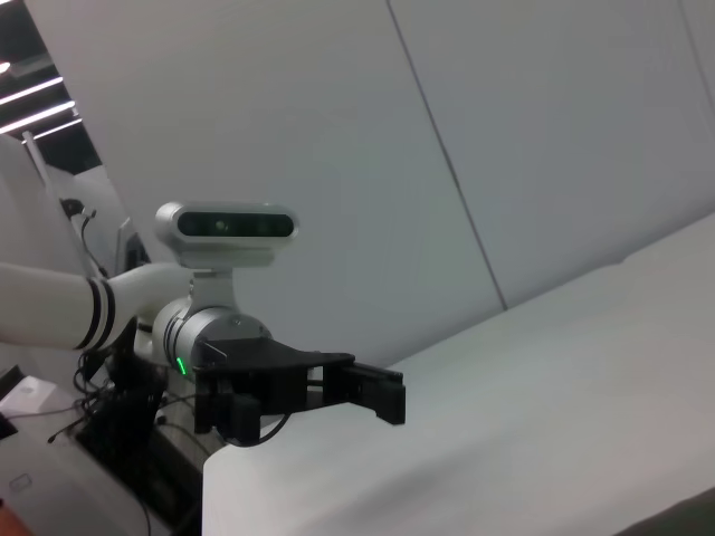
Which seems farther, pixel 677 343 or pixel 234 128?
pixel 234 128

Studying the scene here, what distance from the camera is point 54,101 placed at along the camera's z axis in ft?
9.120

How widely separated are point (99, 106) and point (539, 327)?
57.6 cm

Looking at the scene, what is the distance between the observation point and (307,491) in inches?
24.79

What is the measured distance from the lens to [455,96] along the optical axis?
88.1cm

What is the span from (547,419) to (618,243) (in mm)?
462

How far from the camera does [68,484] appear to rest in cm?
162.5

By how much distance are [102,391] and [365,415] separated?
3.638ft

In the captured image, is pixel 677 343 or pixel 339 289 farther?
pixel 339 289

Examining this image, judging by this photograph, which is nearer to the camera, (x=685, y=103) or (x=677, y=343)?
(x=677, y=343)

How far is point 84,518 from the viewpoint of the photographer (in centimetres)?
164.3

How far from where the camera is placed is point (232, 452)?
81.5 cm

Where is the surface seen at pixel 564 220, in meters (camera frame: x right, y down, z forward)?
(0.279, -0.070, 0.944)

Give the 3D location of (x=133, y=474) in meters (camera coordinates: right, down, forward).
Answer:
(-0.584, 0.515, 1.731)

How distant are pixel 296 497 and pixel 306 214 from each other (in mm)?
369

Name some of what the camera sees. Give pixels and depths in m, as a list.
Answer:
- bare worktop [537,413]: 0.599 m

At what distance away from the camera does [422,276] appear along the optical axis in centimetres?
91.4

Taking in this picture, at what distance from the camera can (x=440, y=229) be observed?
0.910 metres
